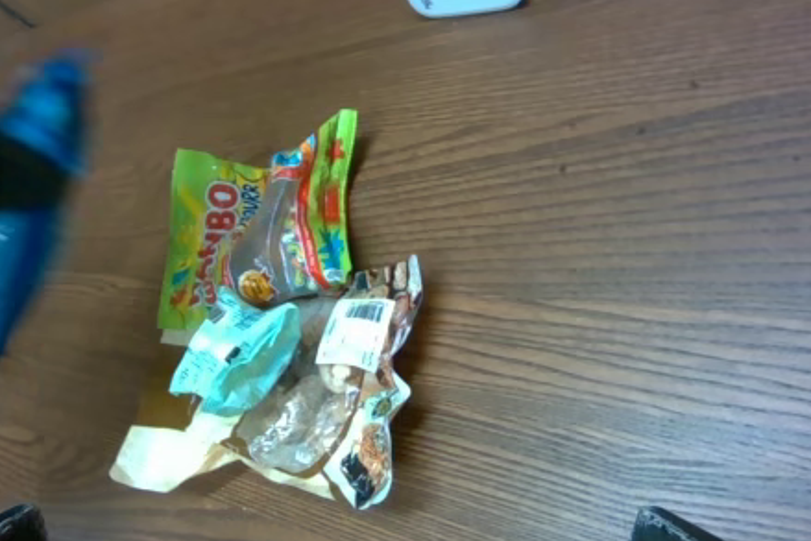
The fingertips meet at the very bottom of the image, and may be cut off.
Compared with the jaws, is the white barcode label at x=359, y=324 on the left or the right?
right

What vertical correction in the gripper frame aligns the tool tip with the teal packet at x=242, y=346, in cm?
down: 8.3 cm

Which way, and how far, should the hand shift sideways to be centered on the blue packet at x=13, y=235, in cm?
left: 15.2 cm

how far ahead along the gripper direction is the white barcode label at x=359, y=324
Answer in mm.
256 mm

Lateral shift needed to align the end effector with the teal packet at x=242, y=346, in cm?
left: 5.3 cm

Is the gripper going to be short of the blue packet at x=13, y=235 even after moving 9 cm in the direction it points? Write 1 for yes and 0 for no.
1

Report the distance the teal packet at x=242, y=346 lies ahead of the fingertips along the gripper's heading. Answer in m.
0.227 m

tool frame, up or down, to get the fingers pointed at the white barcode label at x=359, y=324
down

